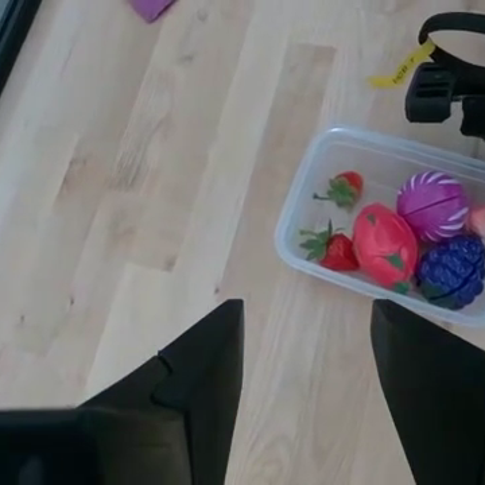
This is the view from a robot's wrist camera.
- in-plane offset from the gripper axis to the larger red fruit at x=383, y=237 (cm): right 7.1 / down 4.8
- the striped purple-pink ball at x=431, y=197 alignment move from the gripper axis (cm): right 10.8 / down 2.1
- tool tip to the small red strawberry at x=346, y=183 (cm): 27.7
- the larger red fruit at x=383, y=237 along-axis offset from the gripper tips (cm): 20.7
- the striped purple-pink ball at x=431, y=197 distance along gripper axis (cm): 22.2
